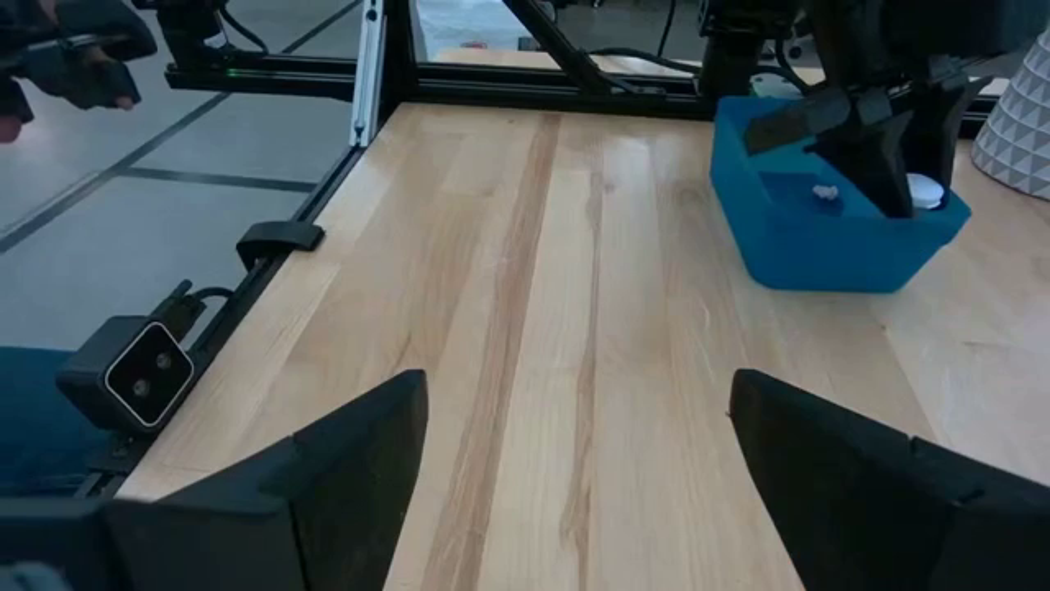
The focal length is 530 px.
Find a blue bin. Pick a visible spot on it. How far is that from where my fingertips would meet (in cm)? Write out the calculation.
Where the fingertips would meet: pixel (579, 388), depth ≈ 10.9 cm
Blue bin: pixel (817, 245), depth ≈ 33.9 cm
Forward = object depth − fingertip depth = 33.9 − 10.9 = 23.0 cm
Right of the fingertips ≈ 17.6 cm
Down from the fingertips ≈ -5.2 cm
Distance = √(forward² + right² + down²) = √(23.0² + 17.6² + (-5.2)²) = 29.4 cm
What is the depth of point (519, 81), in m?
0.601
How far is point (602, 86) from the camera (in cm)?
56.6
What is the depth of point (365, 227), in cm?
42.2
